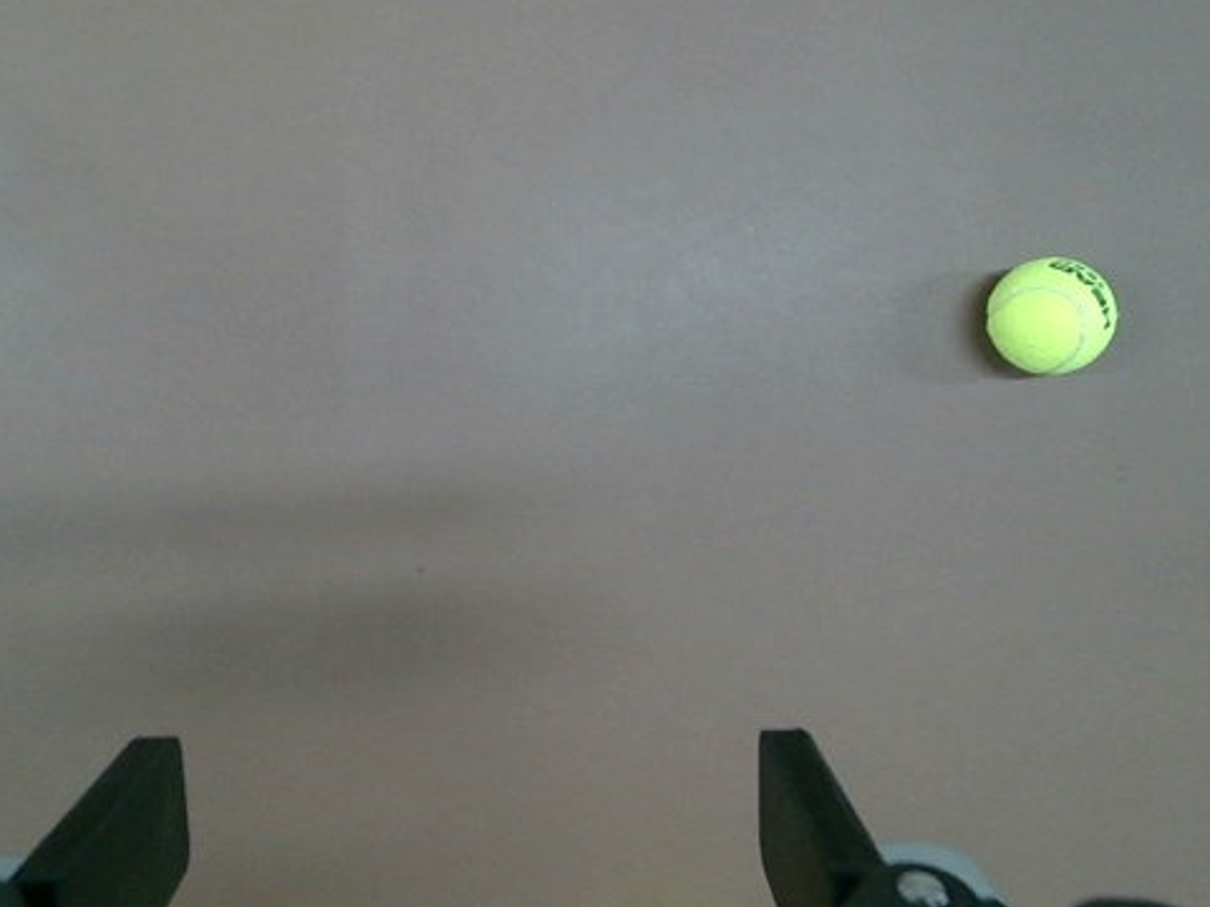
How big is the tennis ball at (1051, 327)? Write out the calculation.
True size ≈ 6.5 cm
Opposite edges: (1051, 258), (1051, 374)
Apparent size = 374 - 258 = 116 px
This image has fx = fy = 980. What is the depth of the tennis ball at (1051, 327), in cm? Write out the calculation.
Depth = focal length * true size / apparent size = 980 * 6.5 / 116 = 54.9 cm
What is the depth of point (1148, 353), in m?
0.588
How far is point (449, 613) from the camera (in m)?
0.600
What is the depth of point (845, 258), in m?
0.588
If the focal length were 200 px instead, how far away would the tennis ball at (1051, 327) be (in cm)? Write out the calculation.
Depth = focal length * true size / apparent size = 200 * 6.5 / 116 = 11.2 cm
